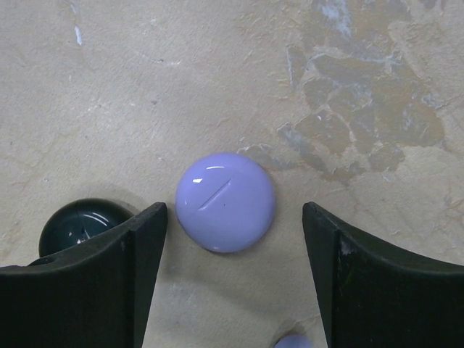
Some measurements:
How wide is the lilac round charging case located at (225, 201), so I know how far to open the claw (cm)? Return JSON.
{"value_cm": 5}
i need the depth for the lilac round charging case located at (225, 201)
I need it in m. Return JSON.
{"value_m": 0.14}
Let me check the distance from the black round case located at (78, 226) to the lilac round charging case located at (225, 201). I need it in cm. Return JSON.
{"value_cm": 7}
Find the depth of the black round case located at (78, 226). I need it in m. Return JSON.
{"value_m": 0.13}
